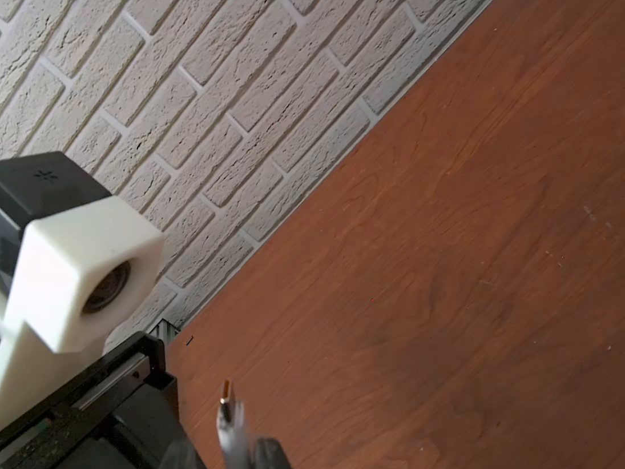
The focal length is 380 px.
Q1. From where this photo was taken, how far away is the point at [368, 27]?
A) 269 mm
B) 570 mm
A1. B

Q2. From where this photo was taken, how far away is the point at [543, 411]?
A) 430 mm
B) 253 mm
A2. B

Q3. Depth of the point at [148, 170] from the viewer?
A) 538 mm
B) 913 mm
A3. A

Q4. Compute the depth of the point at [370, 317] in camera coordinates.
A) 1326 mm
B) 866 mm
C) 566 mm
D) 370 mm
A4. D

Q5. How much further from the camera does the point at [161, 157] appear to be than the point at [596, 434]?
A) 560 mm
B) 302 mm
A5. B

Q6. Please tell me the depth of the point at [604, 262] as seen from the camera.
A) 428 mm
B) 286 mm
A6. B

Q7. Distance, the point at [604, 262] to the point at [370, 317]?
A) 162 mm
B) 95 mm
A7. A

Q8. Report the point-to-point distance between the point at [161, 157] and the point at [368, 27].
A) 337 mm
B) 155 mm
A8. A

